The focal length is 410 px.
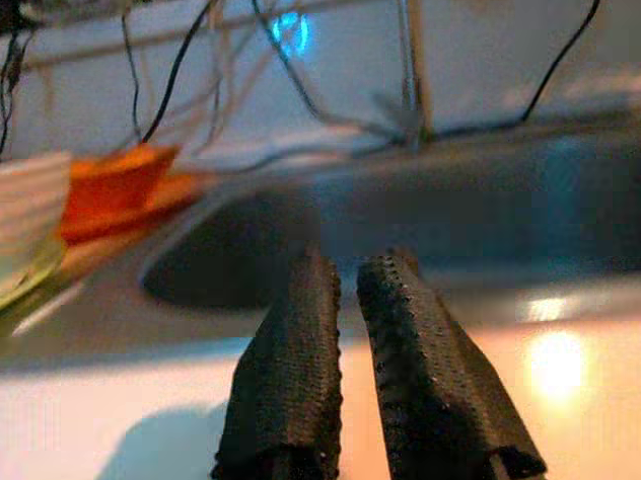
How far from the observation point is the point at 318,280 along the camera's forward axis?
81mm

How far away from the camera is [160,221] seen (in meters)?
0.384

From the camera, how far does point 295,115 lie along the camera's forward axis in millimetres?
562

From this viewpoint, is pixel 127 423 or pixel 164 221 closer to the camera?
pixel 127 423

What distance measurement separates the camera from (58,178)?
234 mm

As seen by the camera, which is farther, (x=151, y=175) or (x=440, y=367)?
(x=151, y=175)

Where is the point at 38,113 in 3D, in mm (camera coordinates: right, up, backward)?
(-418, 187, -594)

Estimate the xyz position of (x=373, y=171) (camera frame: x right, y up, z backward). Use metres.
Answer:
(0.065, 0.084, -0.496)

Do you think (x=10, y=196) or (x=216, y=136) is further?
(x=216, y=136)

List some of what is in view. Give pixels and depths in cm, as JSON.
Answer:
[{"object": "faucet", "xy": [412, 69], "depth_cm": 49.4}]

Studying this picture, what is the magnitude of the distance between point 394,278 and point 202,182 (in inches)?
17.60

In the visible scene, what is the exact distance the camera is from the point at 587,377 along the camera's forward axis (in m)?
0.116

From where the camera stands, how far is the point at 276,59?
53.3cm

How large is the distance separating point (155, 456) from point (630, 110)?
62.5 cm

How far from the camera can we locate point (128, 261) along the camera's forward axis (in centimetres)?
27.1

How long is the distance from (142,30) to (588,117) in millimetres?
589

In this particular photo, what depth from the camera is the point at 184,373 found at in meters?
0.147

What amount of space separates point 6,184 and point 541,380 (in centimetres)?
25.4
